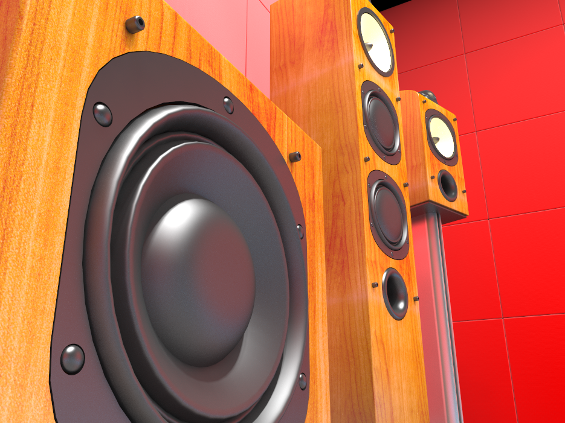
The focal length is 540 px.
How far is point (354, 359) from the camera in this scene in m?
0.93

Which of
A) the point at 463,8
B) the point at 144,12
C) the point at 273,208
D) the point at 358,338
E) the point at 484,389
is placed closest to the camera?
the point at 144,12

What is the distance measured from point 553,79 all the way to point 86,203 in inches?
118

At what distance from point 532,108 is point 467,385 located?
4.73 ft

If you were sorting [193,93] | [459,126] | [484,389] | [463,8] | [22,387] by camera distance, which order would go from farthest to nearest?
[463,8] > [459,126] > [484,389] > [193,93] > [22,387]

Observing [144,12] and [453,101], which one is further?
[453,101]

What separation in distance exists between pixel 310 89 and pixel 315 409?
832mm

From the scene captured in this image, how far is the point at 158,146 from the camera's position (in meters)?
0.35

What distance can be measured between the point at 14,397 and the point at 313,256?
0.33m

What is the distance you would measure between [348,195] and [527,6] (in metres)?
2.55

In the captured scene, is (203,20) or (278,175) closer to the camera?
(278,175)

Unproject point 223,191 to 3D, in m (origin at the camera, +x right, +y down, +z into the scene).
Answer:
(-0.05, -0.02, 0.42)

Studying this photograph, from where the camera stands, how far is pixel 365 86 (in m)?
1.13

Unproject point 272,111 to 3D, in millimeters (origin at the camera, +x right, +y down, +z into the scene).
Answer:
(-9, -92, 497)

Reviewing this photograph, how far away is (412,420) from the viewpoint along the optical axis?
964 mm

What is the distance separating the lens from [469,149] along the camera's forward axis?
114 inches

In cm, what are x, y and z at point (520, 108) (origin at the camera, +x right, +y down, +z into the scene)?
(124, -54, 283)

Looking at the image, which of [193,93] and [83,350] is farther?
[193,93]

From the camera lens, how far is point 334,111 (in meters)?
1.11

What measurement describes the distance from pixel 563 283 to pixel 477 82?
46.6 inches

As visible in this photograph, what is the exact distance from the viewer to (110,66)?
0.32m

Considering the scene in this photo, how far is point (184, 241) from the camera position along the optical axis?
1.14 ft

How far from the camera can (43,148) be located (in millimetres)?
263
